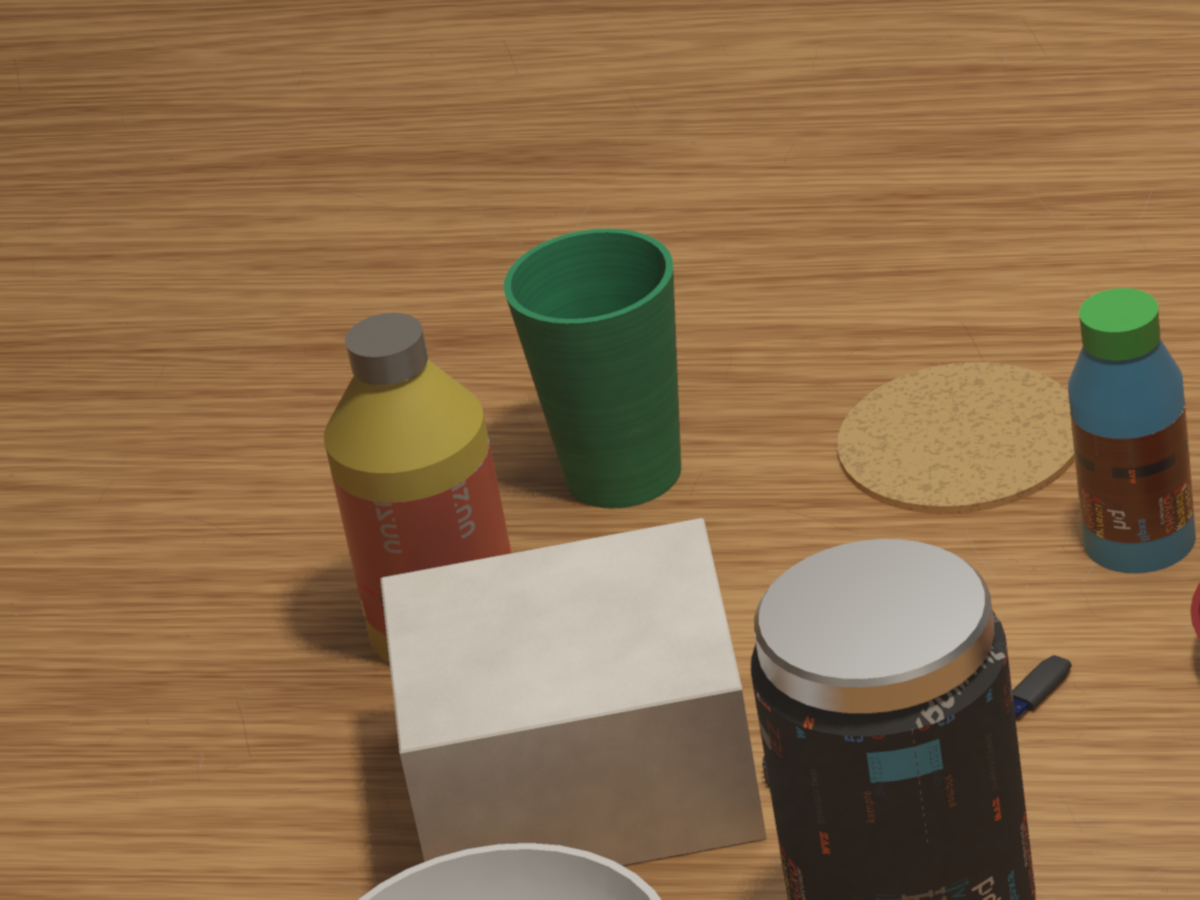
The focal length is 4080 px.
Input: Calculate the distance from the bottle at (1130,437) to the plug at (1040,683).
A: 6 cm B: 27 cm C: 10 cm D: 16 cm
Output: C
Input: Which one is closer to the lens, point (895,780) or point (361,84), in this image?
A: point (895,780) B: point (361,84)
Output: A
Input: Work out which of the jar at (890,728) and the bottle at (1130,437) is closer to the camera.
A: the jar B: the bottle
Output: A
Input: Work out how far point (293,345) is from the camera's viewpoint.
A: 182 cm B: 102 cm
Output: A
